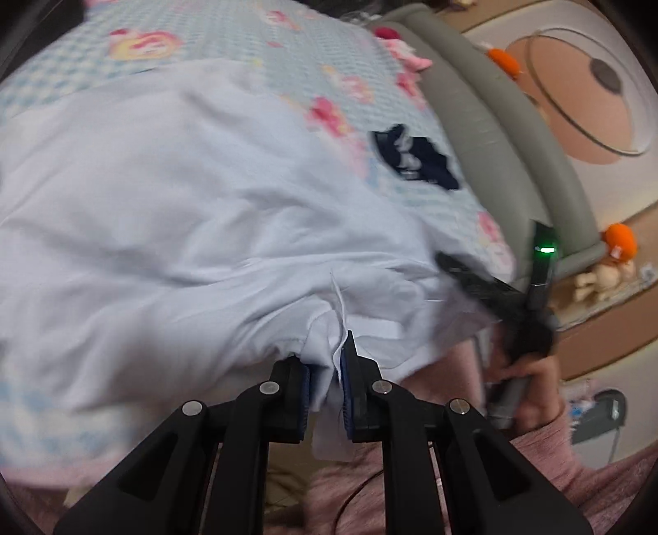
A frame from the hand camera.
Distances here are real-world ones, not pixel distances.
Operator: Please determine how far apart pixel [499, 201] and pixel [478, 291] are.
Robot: 74.7 cm
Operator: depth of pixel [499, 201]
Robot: 68.6 cm
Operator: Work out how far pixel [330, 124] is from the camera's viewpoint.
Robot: 36.1 cm
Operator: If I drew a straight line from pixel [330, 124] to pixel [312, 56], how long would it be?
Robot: 32.5 cm
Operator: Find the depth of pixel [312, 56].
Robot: 46.6 cm
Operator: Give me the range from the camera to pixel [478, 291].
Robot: 17.5 cm
